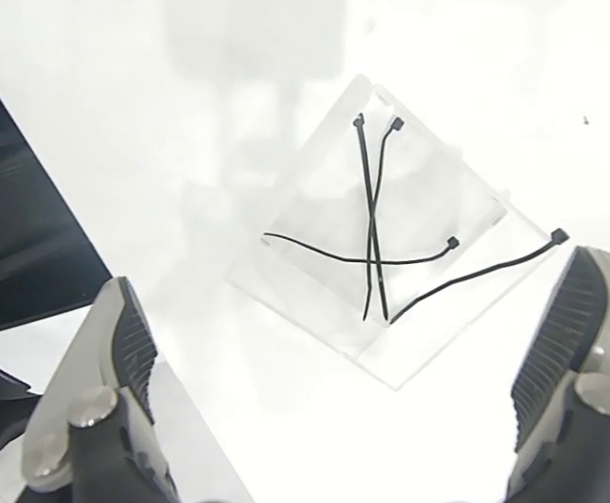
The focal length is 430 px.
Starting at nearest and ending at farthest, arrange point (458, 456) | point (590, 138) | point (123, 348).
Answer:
point (123, 348), point (590, 138), point (458, 456)

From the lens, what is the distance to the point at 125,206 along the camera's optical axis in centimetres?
20.9

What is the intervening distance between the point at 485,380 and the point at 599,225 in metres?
0.10

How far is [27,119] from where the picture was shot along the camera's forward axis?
194 millimetres

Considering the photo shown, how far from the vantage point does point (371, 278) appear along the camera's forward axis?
21.4 cm

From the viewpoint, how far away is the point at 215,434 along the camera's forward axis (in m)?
0.27

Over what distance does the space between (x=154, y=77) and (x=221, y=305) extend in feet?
0.37

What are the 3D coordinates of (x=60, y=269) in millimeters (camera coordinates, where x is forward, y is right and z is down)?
(626, -334, 25)

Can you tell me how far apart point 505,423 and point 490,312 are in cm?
8.1

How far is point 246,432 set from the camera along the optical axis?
0.26 m

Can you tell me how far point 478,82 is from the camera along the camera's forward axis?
0.17 metres

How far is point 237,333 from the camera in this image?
9.23 inches

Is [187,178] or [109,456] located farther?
[187,178]

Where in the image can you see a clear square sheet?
[449,174]

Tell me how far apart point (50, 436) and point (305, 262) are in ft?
0.46

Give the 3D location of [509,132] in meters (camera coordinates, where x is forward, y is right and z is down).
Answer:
(0.179, 0.090, -0.052)

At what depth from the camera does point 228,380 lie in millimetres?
249

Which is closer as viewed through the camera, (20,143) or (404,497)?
(404,497)
